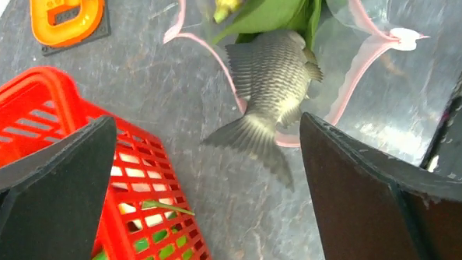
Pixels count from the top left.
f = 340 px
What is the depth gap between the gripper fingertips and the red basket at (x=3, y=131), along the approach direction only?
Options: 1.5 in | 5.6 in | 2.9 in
2.9 in
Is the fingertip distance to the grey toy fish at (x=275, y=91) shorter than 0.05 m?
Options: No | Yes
No
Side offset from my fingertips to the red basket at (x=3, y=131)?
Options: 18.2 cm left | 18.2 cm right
18.2 cm left
